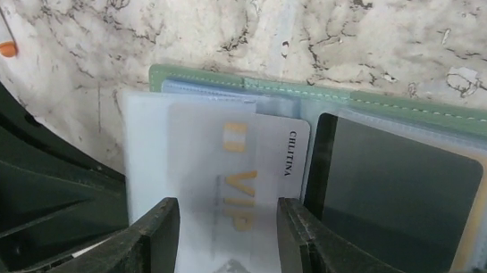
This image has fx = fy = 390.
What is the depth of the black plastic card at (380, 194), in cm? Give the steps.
True size ≈ 5.2 cm
Edge pixels: (308, 170), (465, 224)
Apparent size = √((465 - 308)² + (224 - 170)²) = 166 px
Distance = focal length × true size / apparent size = 390 × 5.2 / 166 = 12.2 cm
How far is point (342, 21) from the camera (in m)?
0.127
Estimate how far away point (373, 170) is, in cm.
12.5
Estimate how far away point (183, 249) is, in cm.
18.3
